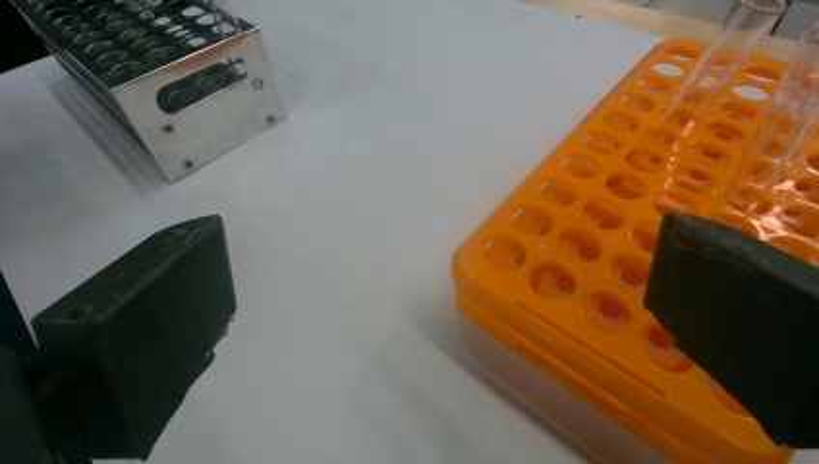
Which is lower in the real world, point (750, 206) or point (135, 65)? point (750, 206)
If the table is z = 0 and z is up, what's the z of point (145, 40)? approx. 7.5 centimeters
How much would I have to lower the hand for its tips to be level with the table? approx. 10.1 centimeters
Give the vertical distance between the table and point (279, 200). approx. 0.0 centimeters
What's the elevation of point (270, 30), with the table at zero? approx. 0.0 centimeters
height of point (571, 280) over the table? approx. 4.7 centimeters
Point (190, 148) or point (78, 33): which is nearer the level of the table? point (190, 148)
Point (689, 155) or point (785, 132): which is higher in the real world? point (785, 132)
